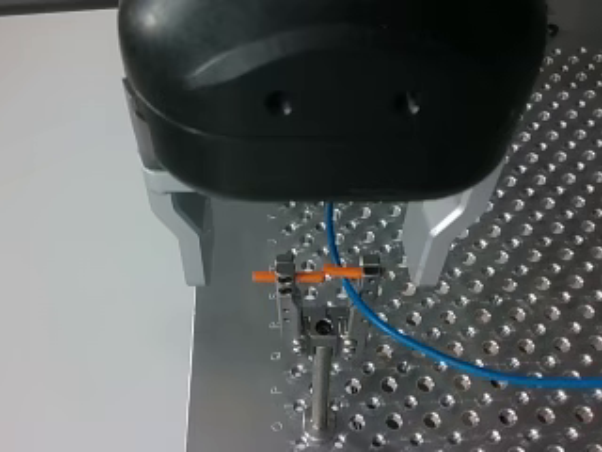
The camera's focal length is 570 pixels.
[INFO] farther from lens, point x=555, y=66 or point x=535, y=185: point x=555, y=66
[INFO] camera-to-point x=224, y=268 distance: 0.366m
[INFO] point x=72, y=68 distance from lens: 0.513m
